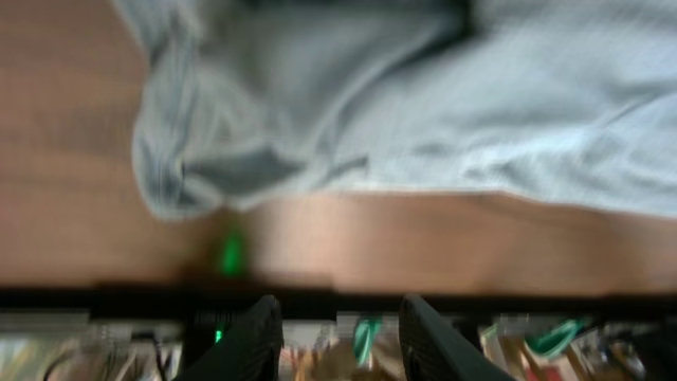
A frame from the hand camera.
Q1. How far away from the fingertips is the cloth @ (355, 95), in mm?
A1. Measured at the fingertips, my distance to the cloth is 103 millimeters.

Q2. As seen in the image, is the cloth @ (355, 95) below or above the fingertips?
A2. The cloth @ (355, 95) appears above the fingertips in the image.

